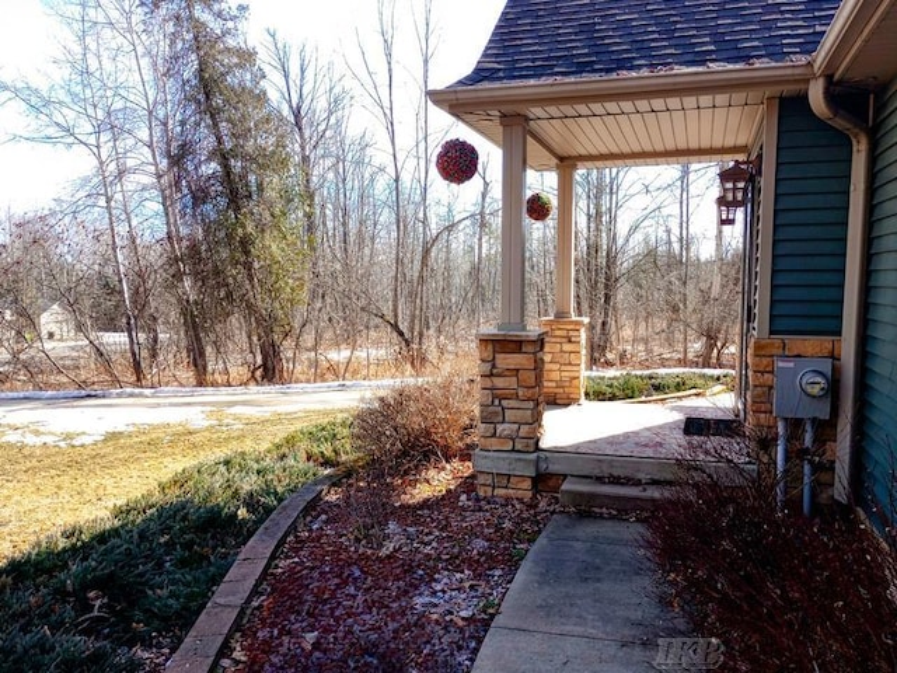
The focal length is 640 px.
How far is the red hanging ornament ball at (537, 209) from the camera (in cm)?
593.4
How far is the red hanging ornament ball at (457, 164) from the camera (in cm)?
423.0
